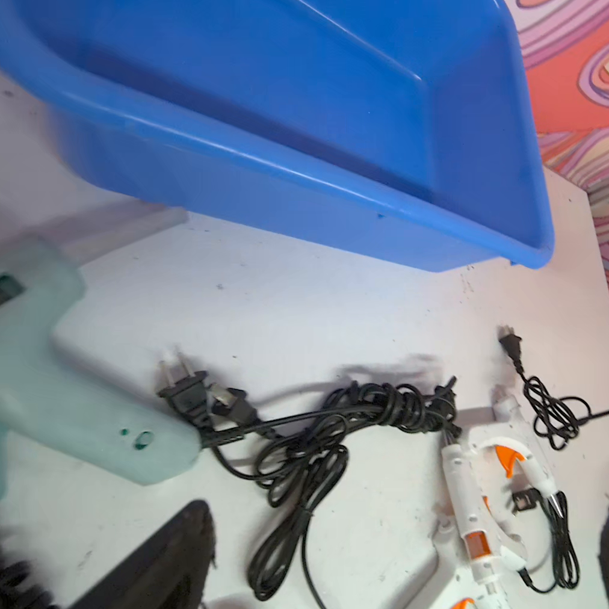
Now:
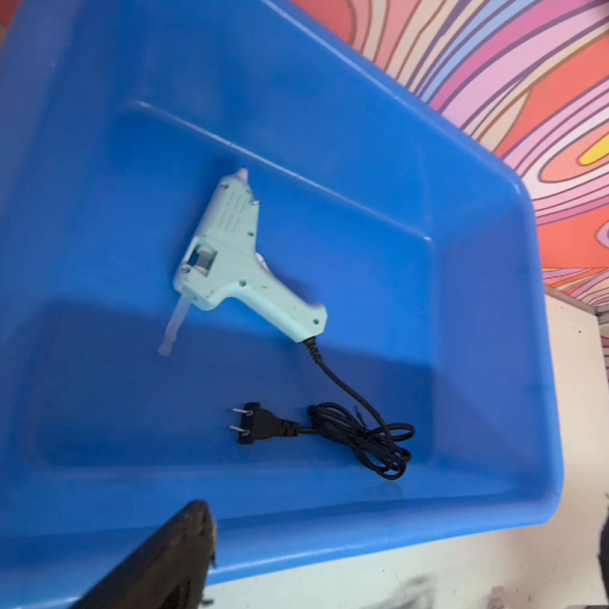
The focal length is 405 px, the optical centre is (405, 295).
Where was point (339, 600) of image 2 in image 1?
[354, 350]
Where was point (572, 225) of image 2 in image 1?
[554, 68]
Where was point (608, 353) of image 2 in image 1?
[600, 231]
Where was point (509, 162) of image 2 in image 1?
out of view
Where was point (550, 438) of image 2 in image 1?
[538, 209]
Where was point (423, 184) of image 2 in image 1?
[406, 1]
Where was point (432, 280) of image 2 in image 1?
[422, 116]
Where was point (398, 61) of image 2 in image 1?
out of view
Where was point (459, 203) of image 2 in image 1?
[442, 27]
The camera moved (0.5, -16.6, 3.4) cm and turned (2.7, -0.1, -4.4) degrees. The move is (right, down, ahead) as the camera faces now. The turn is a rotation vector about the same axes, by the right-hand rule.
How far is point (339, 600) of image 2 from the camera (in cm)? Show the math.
Same point in image 1: (354, 350)
Lens distortion: small, but non-square pixels can throw off triangulation
Estimated depth ≈ 31.8 cm
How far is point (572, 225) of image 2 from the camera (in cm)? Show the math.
Same point in image 1: (554, 68)
Lens distortion: small, but non-square pixels can throw off triangulation
Estimated depth ≈ 55.1 cm
